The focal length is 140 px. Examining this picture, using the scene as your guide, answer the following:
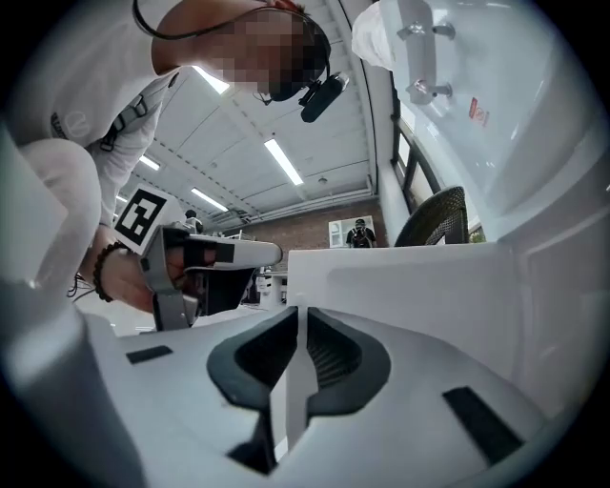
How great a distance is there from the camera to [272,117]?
5.881 feet

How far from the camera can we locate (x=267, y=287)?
11.000ft

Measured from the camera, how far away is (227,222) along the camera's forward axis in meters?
4.682

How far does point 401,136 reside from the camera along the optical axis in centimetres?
162.3

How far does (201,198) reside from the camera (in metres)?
3.712

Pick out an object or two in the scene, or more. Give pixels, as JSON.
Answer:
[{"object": "door", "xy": [409, 285]}]

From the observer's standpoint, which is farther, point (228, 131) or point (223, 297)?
point (228, 131)

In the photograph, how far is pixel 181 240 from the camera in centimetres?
11.6

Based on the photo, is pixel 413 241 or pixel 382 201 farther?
pixel 382 201

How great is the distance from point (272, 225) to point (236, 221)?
1.383 metres

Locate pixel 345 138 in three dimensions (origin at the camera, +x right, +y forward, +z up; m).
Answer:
(0.698, 2.130, 1.754)

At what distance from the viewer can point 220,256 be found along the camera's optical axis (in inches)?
5.22

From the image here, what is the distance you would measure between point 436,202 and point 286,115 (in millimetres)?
2402

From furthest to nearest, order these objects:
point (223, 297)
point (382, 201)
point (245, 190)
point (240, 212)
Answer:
1. point (240, 212)
2. point (245, 190)
3. point (382, 201)
4. point (223, 297)

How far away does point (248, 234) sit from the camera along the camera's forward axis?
15.155 feet

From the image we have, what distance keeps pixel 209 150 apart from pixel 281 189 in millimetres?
1882

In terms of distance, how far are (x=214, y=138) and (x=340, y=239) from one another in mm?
3191

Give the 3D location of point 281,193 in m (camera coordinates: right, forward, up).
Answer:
(-0.626, 3.699, 1.233)
